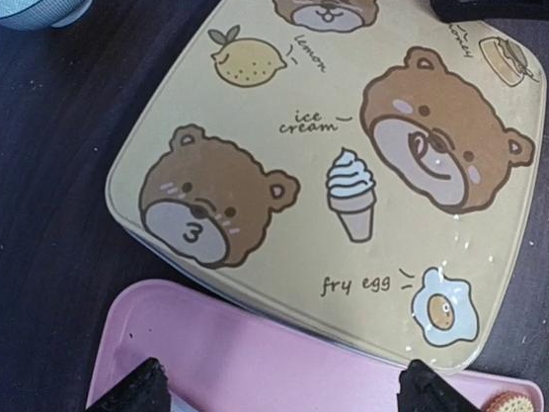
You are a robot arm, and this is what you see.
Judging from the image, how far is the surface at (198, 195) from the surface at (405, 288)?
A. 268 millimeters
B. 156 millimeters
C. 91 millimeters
C
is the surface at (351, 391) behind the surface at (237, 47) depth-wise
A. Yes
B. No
A
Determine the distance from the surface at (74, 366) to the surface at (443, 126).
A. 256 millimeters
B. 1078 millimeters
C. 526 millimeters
A
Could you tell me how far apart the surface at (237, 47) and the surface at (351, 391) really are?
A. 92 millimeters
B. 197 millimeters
B
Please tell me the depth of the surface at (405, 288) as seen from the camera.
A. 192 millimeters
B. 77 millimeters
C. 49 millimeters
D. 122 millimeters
D
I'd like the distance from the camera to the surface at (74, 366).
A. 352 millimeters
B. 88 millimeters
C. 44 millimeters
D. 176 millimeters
D
